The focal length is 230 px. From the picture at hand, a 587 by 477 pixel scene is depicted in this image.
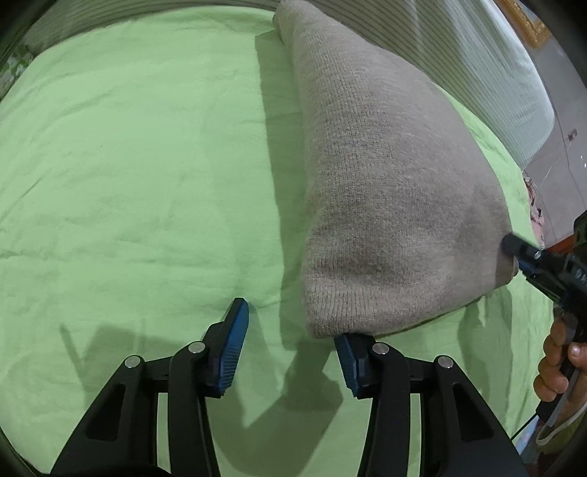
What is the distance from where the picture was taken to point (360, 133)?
0.102 metres

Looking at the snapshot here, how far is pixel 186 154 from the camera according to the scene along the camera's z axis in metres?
0.130

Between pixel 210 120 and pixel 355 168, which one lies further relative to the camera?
pixel 210 120

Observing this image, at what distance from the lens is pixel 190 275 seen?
4.35 inches

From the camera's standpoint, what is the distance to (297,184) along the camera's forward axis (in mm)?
141

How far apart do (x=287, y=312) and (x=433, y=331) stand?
120mm

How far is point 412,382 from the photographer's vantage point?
0.213ft

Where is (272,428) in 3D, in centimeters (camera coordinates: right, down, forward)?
(-1.0, 10.0, 9.5)

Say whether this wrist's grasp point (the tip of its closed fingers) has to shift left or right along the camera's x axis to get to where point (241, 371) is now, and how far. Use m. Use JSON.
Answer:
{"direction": "left", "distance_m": 0.025}

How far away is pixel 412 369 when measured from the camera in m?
0.069

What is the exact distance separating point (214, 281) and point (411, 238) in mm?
100

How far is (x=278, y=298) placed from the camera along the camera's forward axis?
0.119 meters

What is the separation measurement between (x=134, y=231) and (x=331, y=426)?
0.163 m

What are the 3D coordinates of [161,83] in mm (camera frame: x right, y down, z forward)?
(-115, -146, 138)

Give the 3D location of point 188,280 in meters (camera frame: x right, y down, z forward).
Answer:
(-0.053, 0.018, 0.109)

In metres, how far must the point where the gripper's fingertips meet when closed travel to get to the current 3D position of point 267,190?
0.071

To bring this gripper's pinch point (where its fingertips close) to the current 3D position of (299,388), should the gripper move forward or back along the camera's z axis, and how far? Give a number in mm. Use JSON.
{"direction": "back", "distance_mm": 24}

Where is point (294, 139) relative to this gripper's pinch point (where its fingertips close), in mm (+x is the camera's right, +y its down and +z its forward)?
(3, -112, 22)

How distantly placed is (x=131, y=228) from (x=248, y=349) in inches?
3.72

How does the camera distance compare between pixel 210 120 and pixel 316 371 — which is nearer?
pixel 316 371

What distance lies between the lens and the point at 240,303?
4.19 inches

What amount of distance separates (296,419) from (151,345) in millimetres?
88

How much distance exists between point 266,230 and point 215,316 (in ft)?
0.181

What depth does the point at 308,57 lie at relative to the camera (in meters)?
0.123

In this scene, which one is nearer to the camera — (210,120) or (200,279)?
(200,279)
